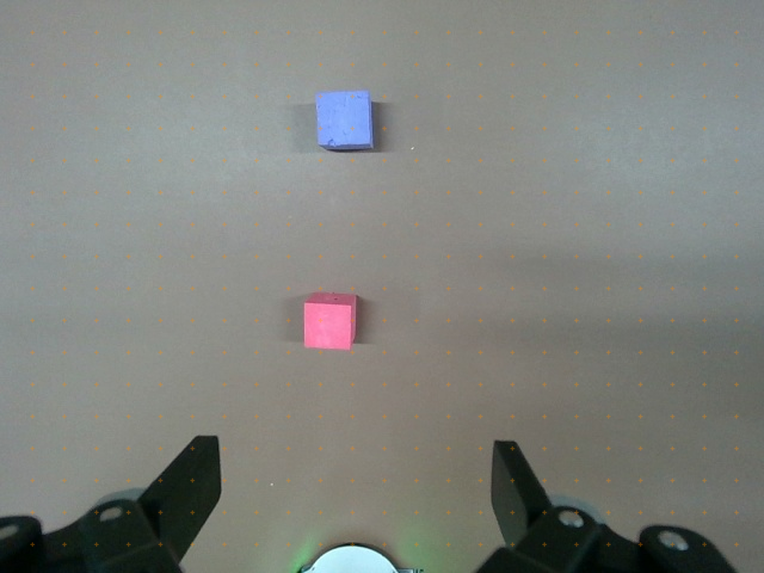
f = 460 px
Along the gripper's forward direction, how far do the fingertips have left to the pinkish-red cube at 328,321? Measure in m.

Roughly 0.420 metres

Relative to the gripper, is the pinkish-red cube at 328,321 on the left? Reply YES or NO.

YES

